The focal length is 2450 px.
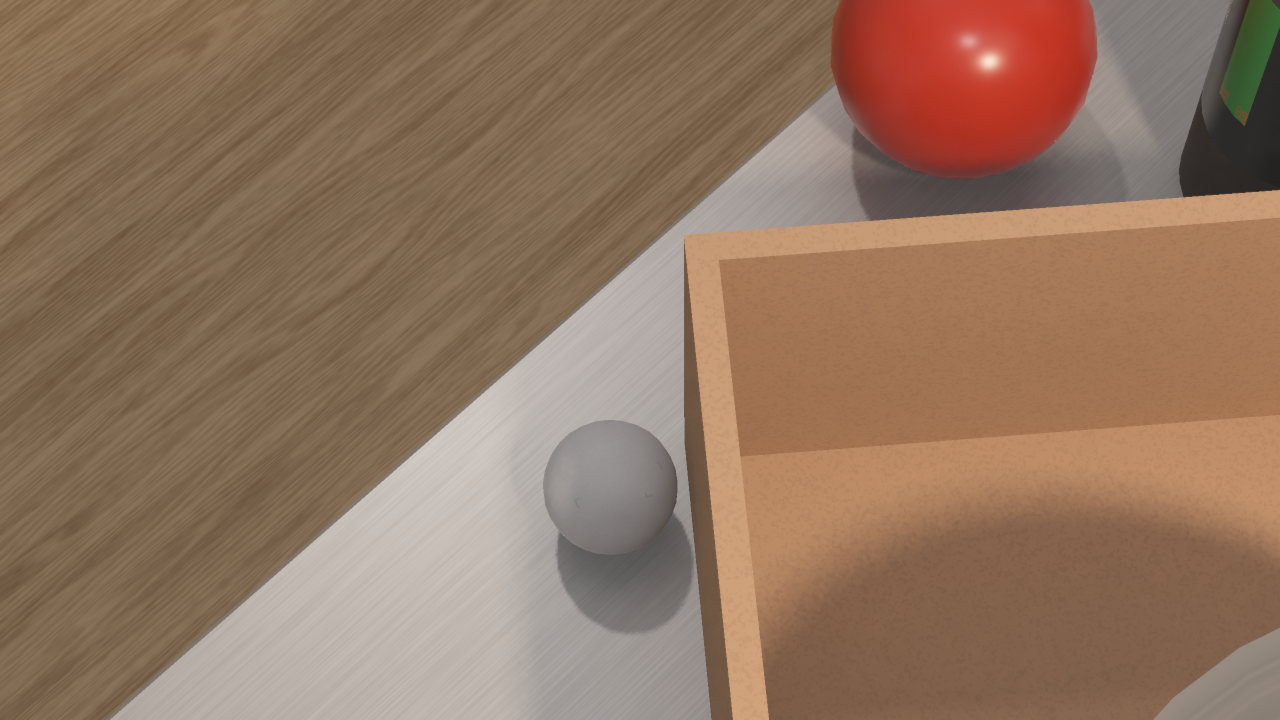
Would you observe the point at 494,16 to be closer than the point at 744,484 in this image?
No

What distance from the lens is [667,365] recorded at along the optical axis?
0.765 metres

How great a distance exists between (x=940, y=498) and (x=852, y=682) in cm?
6.6

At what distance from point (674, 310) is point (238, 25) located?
1249 millimetres

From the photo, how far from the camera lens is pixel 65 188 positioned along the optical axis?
74.03 inches

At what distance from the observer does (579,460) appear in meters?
0.707

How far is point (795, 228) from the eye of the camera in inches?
25.48

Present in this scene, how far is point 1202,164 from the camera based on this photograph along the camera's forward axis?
0.768 m

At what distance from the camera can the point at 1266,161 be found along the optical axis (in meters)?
0.738

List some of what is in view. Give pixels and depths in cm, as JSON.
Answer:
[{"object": "ball", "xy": [610, 487], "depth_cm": 70.3}]

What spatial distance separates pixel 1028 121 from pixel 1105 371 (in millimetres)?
84

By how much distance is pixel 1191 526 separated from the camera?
2.401 feet

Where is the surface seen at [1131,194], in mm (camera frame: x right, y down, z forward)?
(159, -54, 792)

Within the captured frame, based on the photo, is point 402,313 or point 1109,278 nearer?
point 1109,278

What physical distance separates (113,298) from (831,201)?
1135 millimetres

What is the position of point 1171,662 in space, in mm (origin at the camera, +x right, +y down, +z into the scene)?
(155, 88, 711)

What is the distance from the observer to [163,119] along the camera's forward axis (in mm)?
1910
